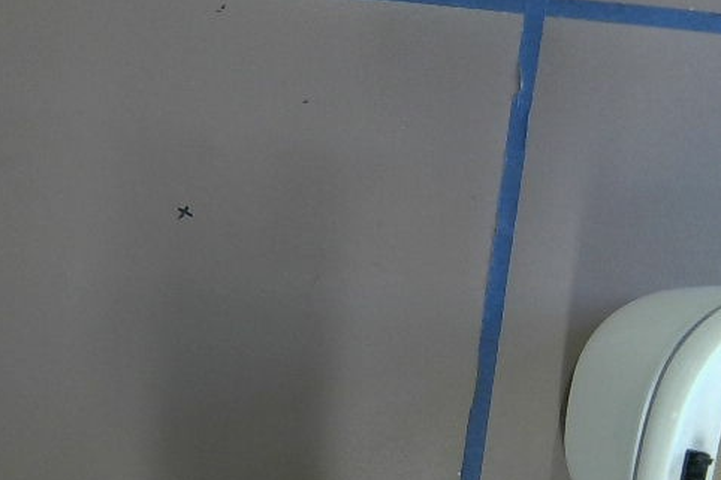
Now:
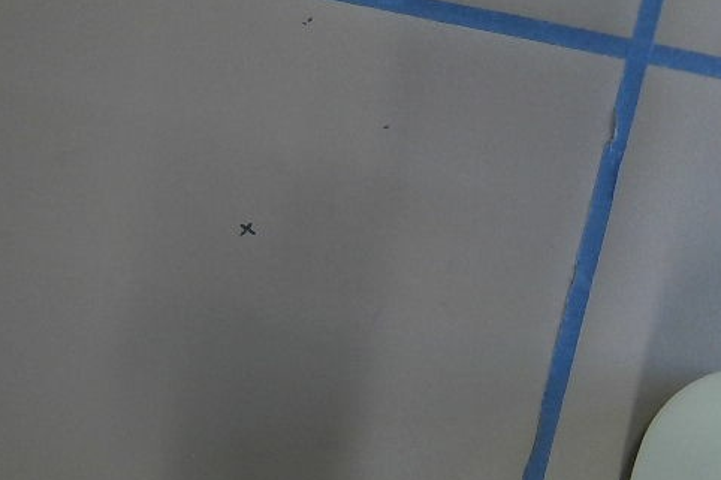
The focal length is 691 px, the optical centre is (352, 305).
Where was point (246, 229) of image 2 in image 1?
[183, 212]
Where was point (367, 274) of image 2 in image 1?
[302, 243]
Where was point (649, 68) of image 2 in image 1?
[547, 19]
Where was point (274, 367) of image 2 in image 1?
[224, 340]
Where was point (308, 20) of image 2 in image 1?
[221, 7]
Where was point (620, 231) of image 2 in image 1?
[535, 177]
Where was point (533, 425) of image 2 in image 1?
[473, 369]
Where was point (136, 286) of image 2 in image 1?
[86, 277]
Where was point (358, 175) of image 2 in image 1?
[284, 150]
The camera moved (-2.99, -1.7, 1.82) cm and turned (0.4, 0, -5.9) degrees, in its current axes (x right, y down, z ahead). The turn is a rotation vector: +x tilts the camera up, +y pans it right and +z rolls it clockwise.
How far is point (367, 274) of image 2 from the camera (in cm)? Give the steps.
Match in image 1: (302, 243)
Lens distortion: small
Corrected for the turn = (302, 243) rotated by (-0.4, 0, 5.9) degrees = (308, 243)
Parallax in x = 308 - 367 = -59 px
Pixels from centre = 308 - 352 = -44 px
Depth = (focal length * move right - pixels from centre * move ahead) / parallax = (691 * (-2.99) - (-44) * 1.82) / (-59) = (-2066.09 - (-80.08)) / (-59) = -1986.01 / (-59) = 33.7 cm
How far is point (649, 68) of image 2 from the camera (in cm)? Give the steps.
Match in image 1: (547, 19)
Lens distortion: small
Corrected for the turn = (547, 19) rotated by (-0.4, 0, 5.9) degrees = (575, 46)
Parallax in x = 575 - 649 = -74 px
Pixels from centre = 575 - 352 = 223 px
Depth = (focal length * move right - pixels from centre * move ahead) / parallax = (691 * (-2.99) - 223 * 1.82) / (-74) = (-2066.09 - 405.86) / (-74) = -2471.95 / (-74) = 33.4 cm
